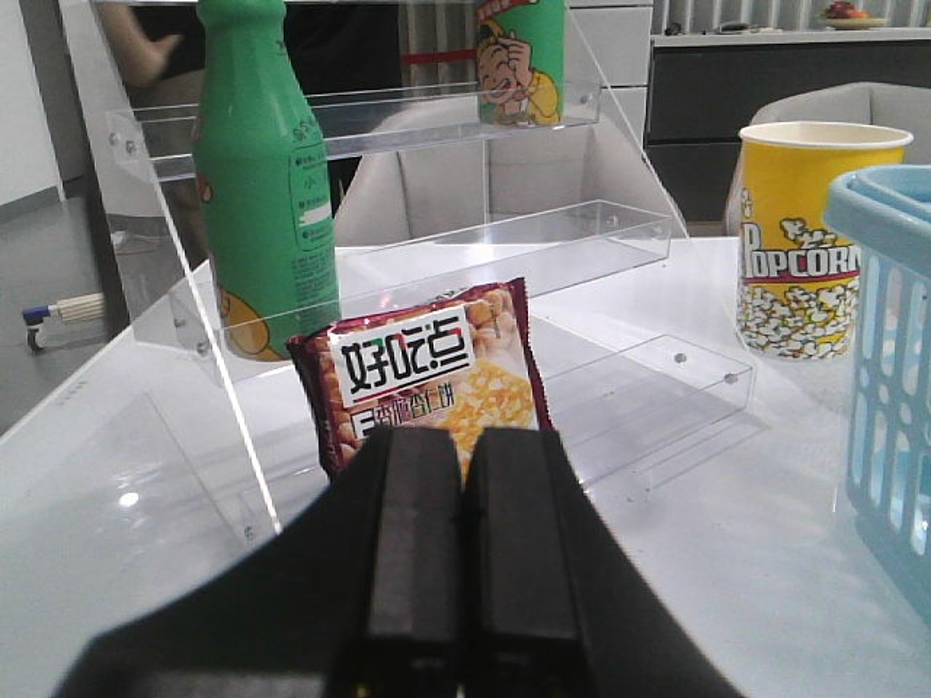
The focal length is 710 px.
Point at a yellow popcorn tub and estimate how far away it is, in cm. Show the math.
Location: (800, 269)
Edges: (821, 356), (826, 122)
Span in pixels = √((826 − 821)² + (356 − 122)²) = 234 px
Actual span ≈ 19.4 cm
Depth = focal length × actual span ÷ span in pixels = 710 × 19.4 ÷ 234 = 58.9 cm
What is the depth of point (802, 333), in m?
0.58
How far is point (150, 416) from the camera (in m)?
0.54
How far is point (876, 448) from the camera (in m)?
0.36
